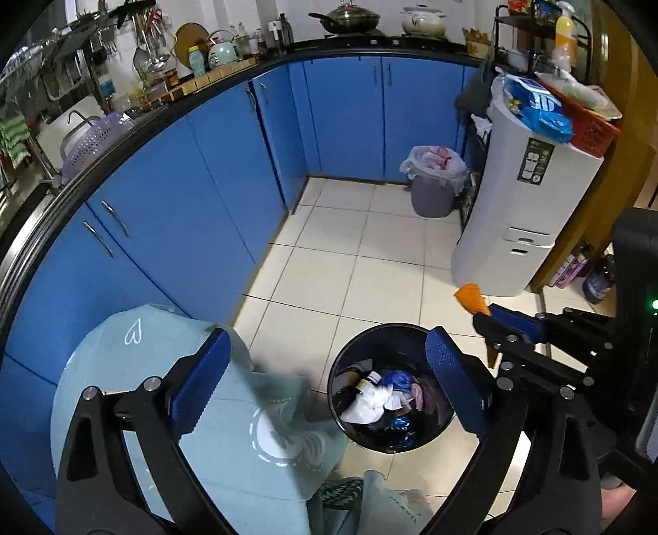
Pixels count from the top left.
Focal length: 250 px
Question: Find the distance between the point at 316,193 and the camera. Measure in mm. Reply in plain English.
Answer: The point at 316,193 has a depth from the camera of 1444mm.

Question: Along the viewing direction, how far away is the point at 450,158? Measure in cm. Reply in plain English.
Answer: The range from the camera to the point at 450,158 is 107.7cm.

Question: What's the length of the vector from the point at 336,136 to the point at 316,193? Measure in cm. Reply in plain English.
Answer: The Euclidean distance from the point at 336,136 to the point at 316,193 measures 35.2cm.

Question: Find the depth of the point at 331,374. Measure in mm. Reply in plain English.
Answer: From the viewpoint of this photo, the point at 331,374 is 382mm away.

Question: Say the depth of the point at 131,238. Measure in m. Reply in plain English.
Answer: Looking through the camera, the point at 131,238 is about 0.474m away.

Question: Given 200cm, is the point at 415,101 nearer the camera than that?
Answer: Yes.

